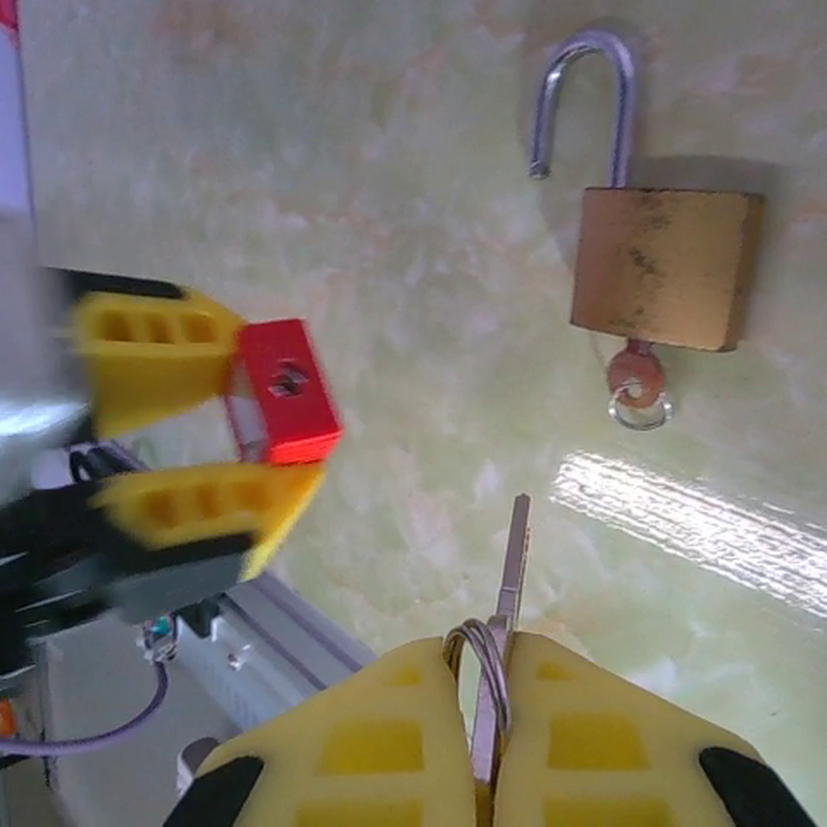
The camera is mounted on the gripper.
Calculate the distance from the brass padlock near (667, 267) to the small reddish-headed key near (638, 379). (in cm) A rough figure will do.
3
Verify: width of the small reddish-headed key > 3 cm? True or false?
False.
